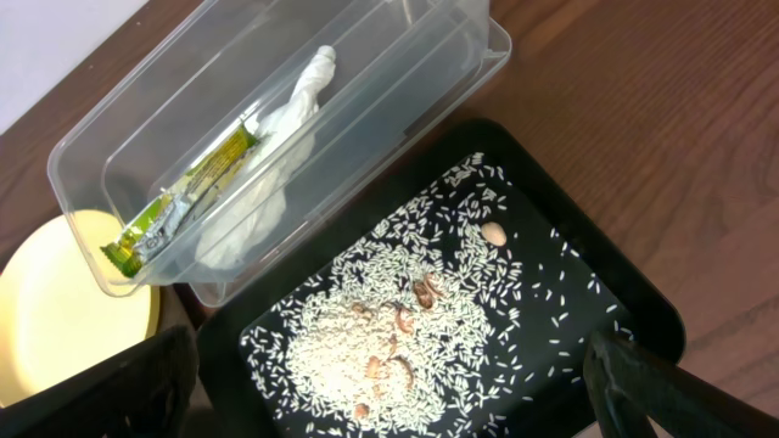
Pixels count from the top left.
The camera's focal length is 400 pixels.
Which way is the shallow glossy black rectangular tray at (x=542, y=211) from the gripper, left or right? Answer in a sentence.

Relative to my fingers, the shallow glossy black rectangular tray at (x=542, y=211) is on my right.

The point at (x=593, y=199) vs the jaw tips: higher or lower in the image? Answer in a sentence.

The point at (x=593, y=199) is higher in the image.

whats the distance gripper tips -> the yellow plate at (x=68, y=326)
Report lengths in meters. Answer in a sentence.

The separation between the fingertips and the yellow plate at (x=68, y=326) measures 0.397 meters.

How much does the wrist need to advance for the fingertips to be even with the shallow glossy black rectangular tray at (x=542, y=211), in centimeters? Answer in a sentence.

The axial distance from the jaws to the shallow glossy black rectangular tray at (x=542, y=211) is 18.0 centimeters.

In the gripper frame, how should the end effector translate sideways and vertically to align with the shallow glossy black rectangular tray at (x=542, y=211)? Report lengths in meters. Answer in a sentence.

In the gripper's frame, pointing the fingers straight at the shallow glossy black rectangular tray at (x=542, y=211) calls for a shift of 0.108 meters to the right and 0.039 meters down.

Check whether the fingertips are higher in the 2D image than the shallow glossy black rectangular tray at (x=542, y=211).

No.

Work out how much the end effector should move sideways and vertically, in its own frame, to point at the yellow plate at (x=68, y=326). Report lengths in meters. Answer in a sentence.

The sideways and vertical offset from the gripper's axis to the yellow plate at (x=68, y=326) is 0.292 meters to the left and 0.169 meters down.

